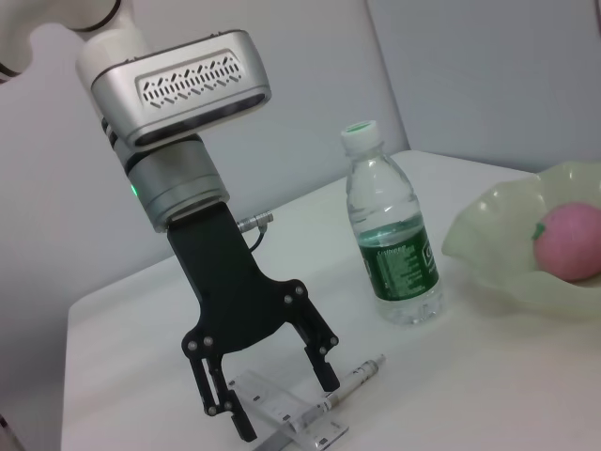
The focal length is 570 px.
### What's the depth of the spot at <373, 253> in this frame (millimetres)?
473 mm

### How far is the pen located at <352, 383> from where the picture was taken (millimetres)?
438 mm

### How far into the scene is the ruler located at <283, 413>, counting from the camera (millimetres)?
428 mm

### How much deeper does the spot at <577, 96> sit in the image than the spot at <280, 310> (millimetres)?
244 mm

